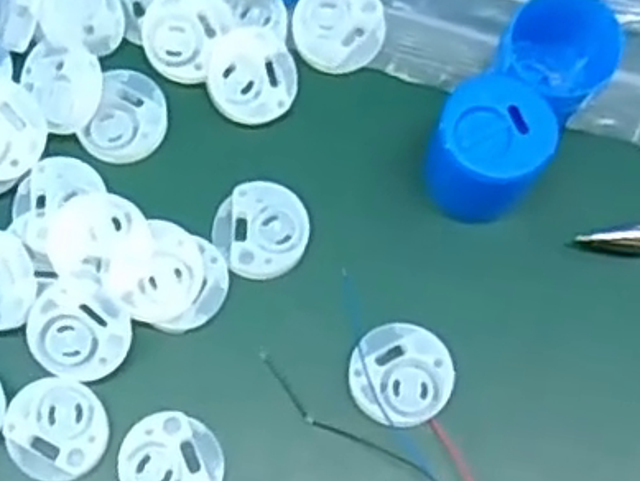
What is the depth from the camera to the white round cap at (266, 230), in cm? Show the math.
Opposite edges: (260, 180), (260, 281)
Actual size across the view ≈ 2.7 cm
Apparent size = 281 - 180 = 101 px
Focal length ≈ 1000 px
Depth = focal length * actual size / apparent size = 1000 * 2.7 / 101 = 26.7 cm
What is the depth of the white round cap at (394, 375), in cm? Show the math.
Opposite edges: (346, 375), (456, 375)
Actual size across the view ≈ 2.8 cm
Apparent size = 456 - 346 = 110 px
Depth = focal length * actual size / apparent size = 1000 * 2.8 / 110 = 25.5 cm
